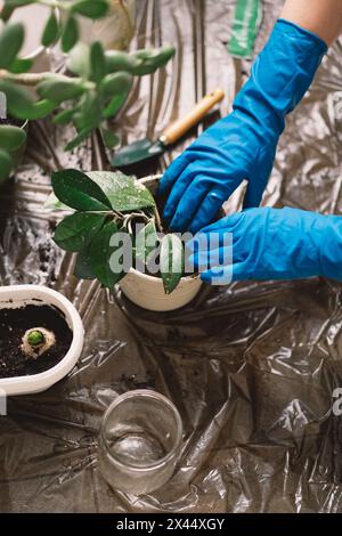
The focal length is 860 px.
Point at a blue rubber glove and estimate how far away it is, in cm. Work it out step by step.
Position in the image: (242, 134)
Edge pixels: (176, 229), (310, 33)
Size in pixels = √((310 − 176)² + (229 − 33)²) = 237 px
Physical size ≈ 27.8 cm
Distance from the camera = focal length × physical size / size in pixels = 860 × 27.8 / 237 = 100.9 cm
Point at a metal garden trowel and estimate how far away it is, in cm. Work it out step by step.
Position in the image: (168, 134)
Edge pixels: (114, 167), (224, 96)
Size in pixels = √((224 − 114)² + (167 − 96)²) = 131 px
Physical size ≈ 17.1 cm
Distance from the camera = focal length × physical size / size in pixels = 860 × 17.1 / 131 = 112.3 cm
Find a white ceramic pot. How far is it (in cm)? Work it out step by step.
Position in the image: (154, 285)
Edge pixels: (141, 179), (162, 310)
Size in pixels = √((162 − 141)² + (310 − 179)²) = 133 px
Physical size ≈ 15.5 cm
Distance from the camera = focal length × physical size / size in pixels = 860 × 15.5 / 133 = 100.2 cm
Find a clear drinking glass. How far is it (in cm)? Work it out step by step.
Position in the image: (139, 441)
Edge pixels: (130, 492), (148, 390)
Size in pixels = √((148 − 130)² + (492 − 390)²) = 104 px
Physical size ≈ 11.8 cm
Distance from the camera = focal length × physical size / size in pixels = 860 × 11.8 / 104 = 97.6 cm
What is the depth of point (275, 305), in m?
1.072
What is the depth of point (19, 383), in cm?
93.3
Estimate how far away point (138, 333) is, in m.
1.042
